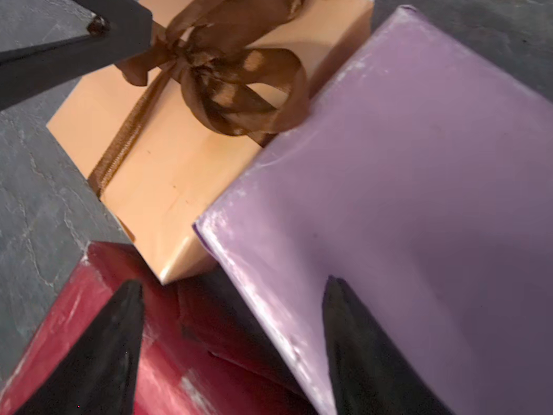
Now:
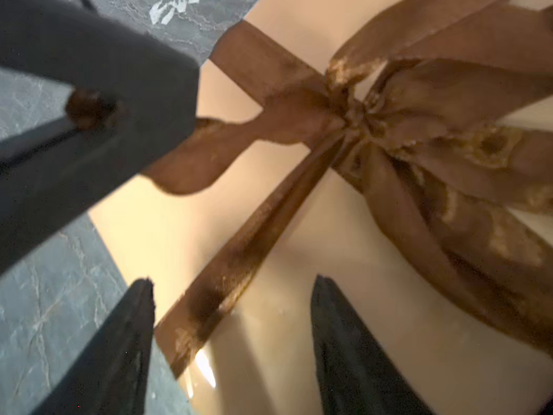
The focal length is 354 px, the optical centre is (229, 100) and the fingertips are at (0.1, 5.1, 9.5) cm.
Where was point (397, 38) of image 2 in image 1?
[198, 12]
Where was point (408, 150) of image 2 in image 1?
[202, 66]
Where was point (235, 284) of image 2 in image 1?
[128, 141]
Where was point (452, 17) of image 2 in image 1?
out of view
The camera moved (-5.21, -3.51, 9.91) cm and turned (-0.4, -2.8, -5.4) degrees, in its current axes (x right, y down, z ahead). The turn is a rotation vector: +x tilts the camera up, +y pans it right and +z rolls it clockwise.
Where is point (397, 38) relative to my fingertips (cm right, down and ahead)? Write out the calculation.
Same point in image 1: (198, 12)
Lens distortion: small
Without the rotation = (198, 12) rotated by (0.4, 2.8, 5.4) degrees = (224, 8)
Parallax in x = 224 - 397 = -173 px
Pixels from centre = 224 - 229 = -5 px
Depth = (focal length * move right - pixels from centre * move ahead) / parallax = (354 * (-5.21) - (-5) * 9.91) / (-173) = (-1844.34 - (-49.55)) / (-173) = -1794.79 / (-173) = 10.4 cm
Right of the camera = (x - centre x) * depth / focal length = (397 - 229) * 10.4 / 354 = 4.9 cm
Down from the camera = (y - centre y) * depth / focal length = (38 - 100) * 10.4 / 354 = -1.8 cm
From the fingertips = (right, down, depth) - fingertips = (4.9, -1.8, 10.4) - (0.1, 5.1, 9.5) = (4.8, -6.9, 0.9) cm
Between the fingers? no
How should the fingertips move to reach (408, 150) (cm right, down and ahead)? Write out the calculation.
Same point in image 1: (202, 66)
Lens distortion: small
Without the rotation = (202, 66) rotated by (0.4, 2.8, 5.4) degrees = (223, 62)
Parallax in x = 223 - 408 = -185 px
Pixels from centre = 223 - 229 = -6 px
Depth = (focal length * move right - pixels from centre * move ahead) / parallax = (354 * (-5.21) - (-6) * 9.91) / (-185) = (-1844.34 - (-59.46)) / (-185) = -1784.88 / (-185) = 9.6 cm
Right of the camera = (x - centre x) * depth / focal length = (408 - 229) * 9.6 / 354 = 4.9 cm
Down from the camera = (y - centre y) * depth / focal length = (150 - 100) * 9.6 / 354 = 1.4 cm
From the fingertips = (right, down, depth) - fingertips = (4.9, 1.4, 9.6) - (0.1, 5.1, 9.5) = (4.8, -3.7, 0.1) cm
Between the fingers? no
